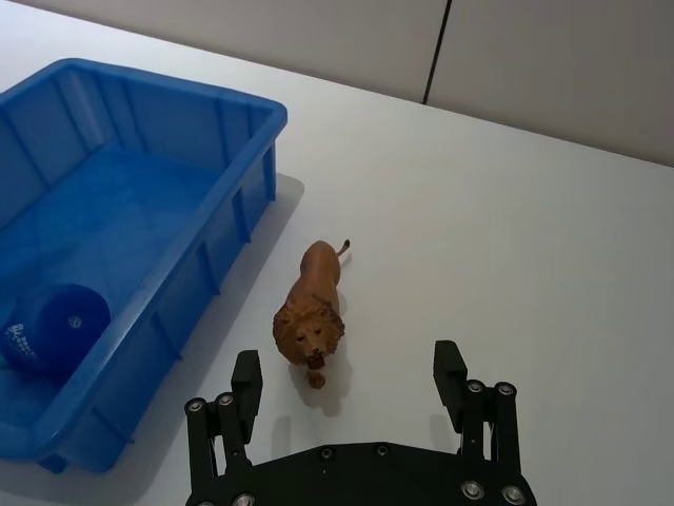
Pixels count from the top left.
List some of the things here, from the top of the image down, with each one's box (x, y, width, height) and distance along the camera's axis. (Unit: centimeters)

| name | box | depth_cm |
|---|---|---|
| blue plastic bin | [0, 60, 286, 412] | 31.4 |
| brown lion figurine | [273, 240, 77, 149] | 17.5 |
| blue ball | [0, 285, 111, 93] | 18.6 |

